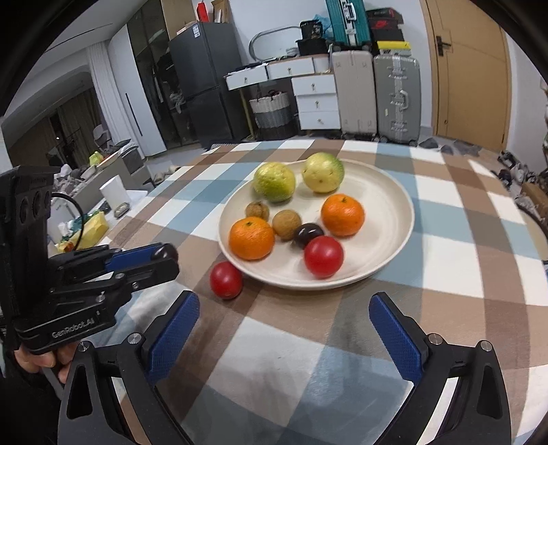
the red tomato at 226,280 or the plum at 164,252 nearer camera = plum
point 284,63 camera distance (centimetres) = 141
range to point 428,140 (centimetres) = 140
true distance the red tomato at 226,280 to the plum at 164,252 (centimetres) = 6
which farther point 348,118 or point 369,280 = point 348,118
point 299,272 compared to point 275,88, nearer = point 299,272
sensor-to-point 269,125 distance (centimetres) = 191
